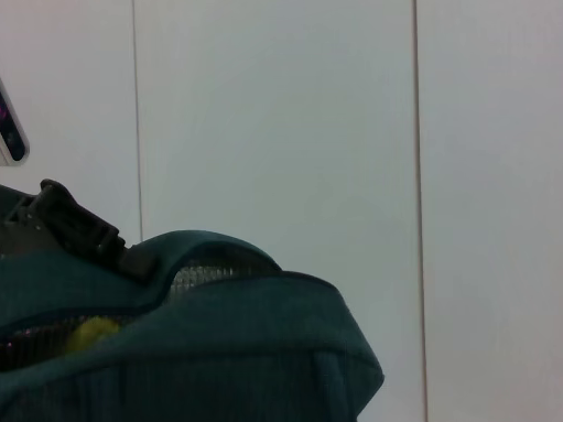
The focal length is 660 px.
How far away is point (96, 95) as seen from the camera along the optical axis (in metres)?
0.838

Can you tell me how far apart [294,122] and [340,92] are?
5.8cm

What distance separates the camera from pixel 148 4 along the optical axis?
2.552ft

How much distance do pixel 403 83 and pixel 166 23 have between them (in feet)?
1.018

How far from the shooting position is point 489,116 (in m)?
0.534

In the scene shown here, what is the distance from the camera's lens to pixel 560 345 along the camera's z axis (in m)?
0.497

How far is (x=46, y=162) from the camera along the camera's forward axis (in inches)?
35.54

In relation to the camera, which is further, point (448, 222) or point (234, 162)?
point (234, 162)

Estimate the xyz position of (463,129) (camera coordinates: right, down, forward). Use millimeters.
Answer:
(148, -66, 547)

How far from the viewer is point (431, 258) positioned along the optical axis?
0.564 m

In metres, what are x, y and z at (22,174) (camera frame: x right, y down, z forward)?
(-0.361, -0.050, 0.939)

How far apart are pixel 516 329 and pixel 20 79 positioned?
2.437 feet

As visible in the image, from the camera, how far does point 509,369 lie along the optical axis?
0.520 meters

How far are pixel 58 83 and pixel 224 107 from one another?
29.8 cm

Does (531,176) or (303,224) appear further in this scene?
(303,224)

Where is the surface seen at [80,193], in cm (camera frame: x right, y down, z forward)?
(-25.6, -2.2, 85.7)

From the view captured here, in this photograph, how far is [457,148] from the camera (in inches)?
21.64

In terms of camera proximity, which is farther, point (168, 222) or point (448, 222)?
point (168, 222)

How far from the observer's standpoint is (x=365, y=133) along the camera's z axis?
604 millimetres

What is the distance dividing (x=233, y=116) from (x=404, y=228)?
0.229 metres

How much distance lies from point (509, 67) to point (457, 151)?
7.5 centimetres
